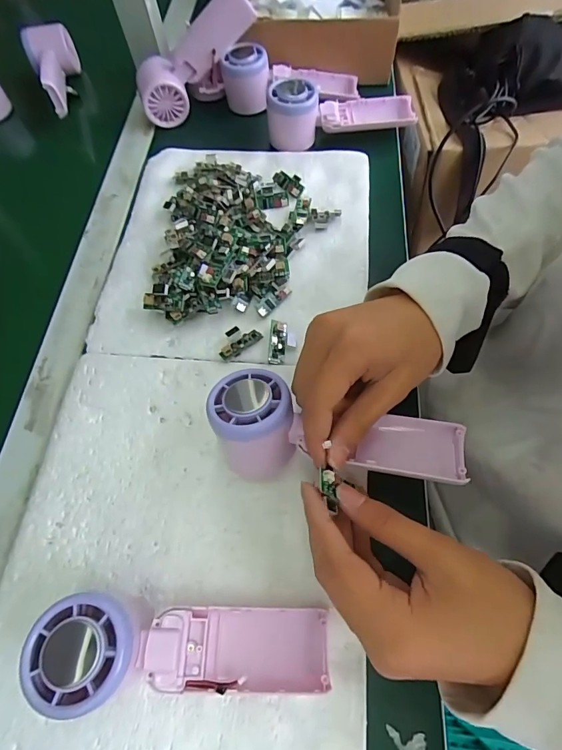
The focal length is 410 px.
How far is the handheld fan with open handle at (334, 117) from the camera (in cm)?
46.0
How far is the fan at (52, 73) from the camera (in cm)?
52.4
